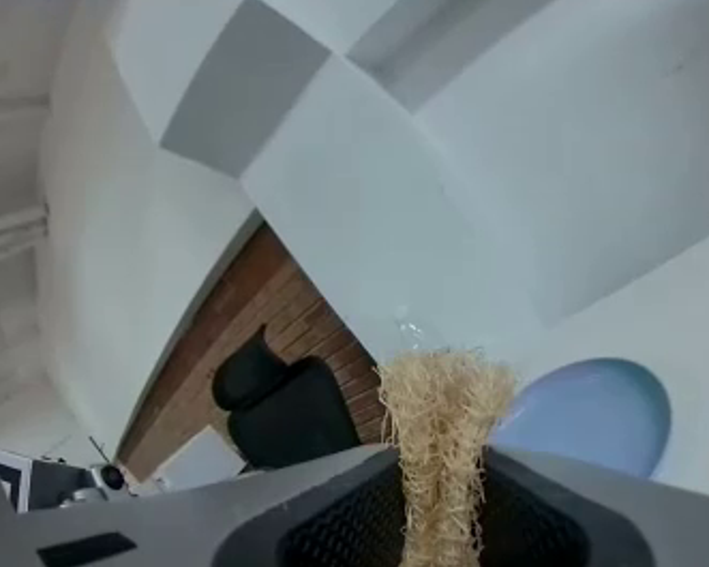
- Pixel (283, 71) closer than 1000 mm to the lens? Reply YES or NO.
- YES
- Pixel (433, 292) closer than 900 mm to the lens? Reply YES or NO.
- YES
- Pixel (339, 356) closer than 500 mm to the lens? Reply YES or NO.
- NO
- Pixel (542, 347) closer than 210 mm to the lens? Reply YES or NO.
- NO
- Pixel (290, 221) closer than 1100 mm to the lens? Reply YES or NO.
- YES
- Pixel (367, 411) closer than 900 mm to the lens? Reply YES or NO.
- NO
